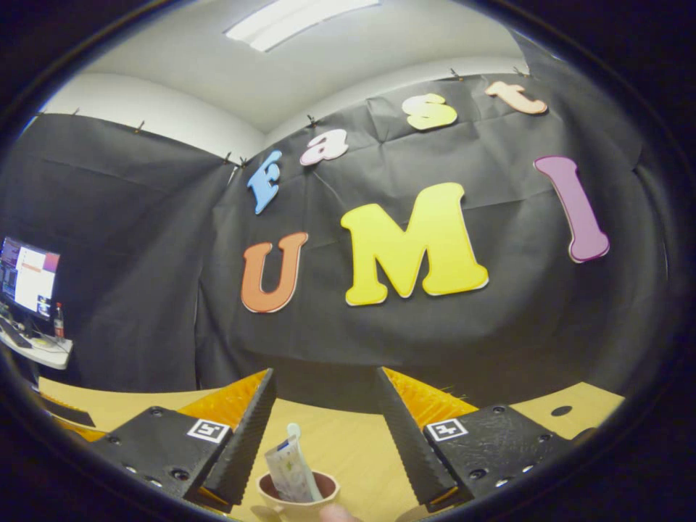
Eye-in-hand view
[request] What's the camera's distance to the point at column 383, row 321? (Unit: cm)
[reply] approximately 55.5 cm
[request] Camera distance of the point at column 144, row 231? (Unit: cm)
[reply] approximately 81.7 cm
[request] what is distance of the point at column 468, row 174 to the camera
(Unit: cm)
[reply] approximately 56.3 cm
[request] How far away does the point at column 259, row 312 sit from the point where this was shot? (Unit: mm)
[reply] approximately 770 mm
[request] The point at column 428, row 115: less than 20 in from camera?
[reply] no
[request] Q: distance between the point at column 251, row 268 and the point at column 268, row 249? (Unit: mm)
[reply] approximately 114 mm
